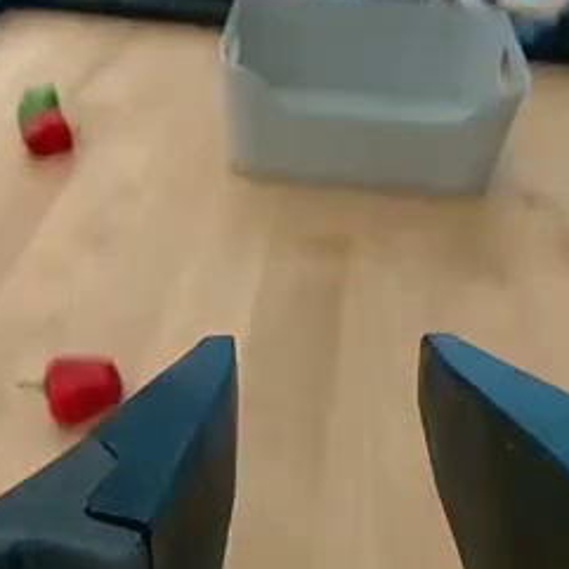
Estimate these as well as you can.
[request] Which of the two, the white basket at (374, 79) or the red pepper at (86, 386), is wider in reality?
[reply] the white basket
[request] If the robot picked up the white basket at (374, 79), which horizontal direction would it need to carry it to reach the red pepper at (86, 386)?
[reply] left
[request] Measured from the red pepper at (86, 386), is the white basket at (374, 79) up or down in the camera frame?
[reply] up
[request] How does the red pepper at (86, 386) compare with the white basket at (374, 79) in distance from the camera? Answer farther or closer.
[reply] closer
